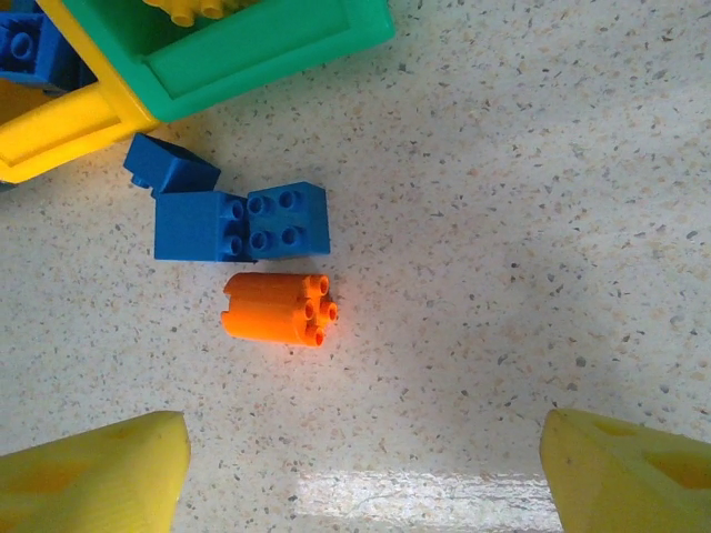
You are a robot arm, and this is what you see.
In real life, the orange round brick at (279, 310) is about 0.049m long.
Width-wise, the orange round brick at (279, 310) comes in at 0.030m.
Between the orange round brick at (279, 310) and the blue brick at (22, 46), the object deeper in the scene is the blue brick.
